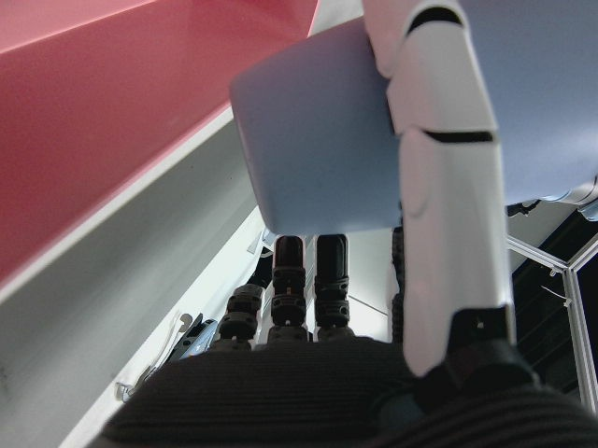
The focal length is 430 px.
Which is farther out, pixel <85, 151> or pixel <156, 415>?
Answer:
pixel <85, 151>
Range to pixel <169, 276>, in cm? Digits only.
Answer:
52.0
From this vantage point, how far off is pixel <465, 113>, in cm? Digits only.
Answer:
7.2
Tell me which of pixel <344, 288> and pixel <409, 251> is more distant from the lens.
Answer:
pixel <344, 288>
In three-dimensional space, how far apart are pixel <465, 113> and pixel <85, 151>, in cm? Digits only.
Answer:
14.5
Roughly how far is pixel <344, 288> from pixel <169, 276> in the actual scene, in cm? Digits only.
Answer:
35.4
